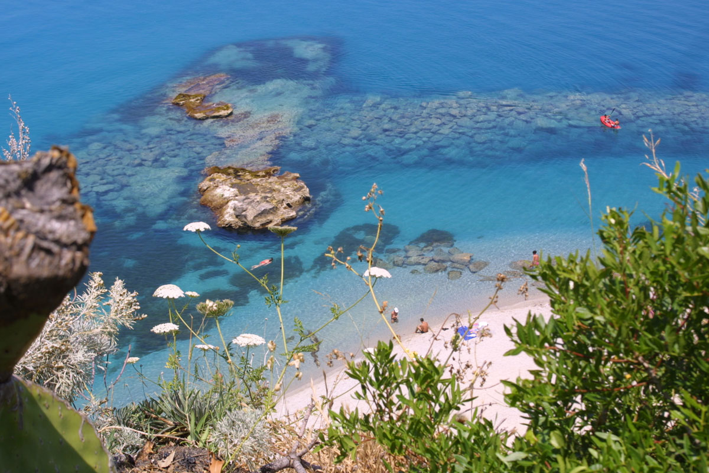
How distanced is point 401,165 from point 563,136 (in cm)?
544

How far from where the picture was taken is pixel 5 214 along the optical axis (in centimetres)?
112

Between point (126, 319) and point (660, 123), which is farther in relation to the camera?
point (660, 123)

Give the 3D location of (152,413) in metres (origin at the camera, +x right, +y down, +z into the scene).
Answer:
(-1.71, 1.50, 4.64)

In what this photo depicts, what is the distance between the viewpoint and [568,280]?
8.07 ft

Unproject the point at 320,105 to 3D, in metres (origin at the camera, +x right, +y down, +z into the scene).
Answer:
(-1.16, -4.46, 18.64)

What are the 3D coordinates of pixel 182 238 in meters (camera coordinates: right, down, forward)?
(-3.91, 0.05, 12.41)

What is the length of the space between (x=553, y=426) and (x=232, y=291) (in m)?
9.05

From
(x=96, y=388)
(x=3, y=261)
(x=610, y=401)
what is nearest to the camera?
(x=3, y=261)

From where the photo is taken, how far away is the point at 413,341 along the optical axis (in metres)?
9.58

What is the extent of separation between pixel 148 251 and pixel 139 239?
2.04 feet

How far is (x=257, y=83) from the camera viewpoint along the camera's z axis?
66.9 feet

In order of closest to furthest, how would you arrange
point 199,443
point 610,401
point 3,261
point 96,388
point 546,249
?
point 3,261 → point 610,401 → point 199,443 → point 96,388 → point 546,249

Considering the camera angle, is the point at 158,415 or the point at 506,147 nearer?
the point at 158,415

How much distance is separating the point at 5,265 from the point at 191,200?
13.0 meters

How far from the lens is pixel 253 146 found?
15938mm

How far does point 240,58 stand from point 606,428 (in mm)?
22704

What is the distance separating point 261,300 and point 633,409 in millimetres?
8650

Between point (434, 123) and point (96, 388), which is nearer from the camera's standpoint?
point (96, 388)

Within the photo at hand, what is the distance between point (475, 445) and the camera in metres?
2.53

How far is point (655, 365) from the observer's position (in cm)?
220

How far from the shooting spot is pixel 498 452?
97.1 inches

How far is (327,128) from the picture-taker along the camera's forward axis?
17.1 metres
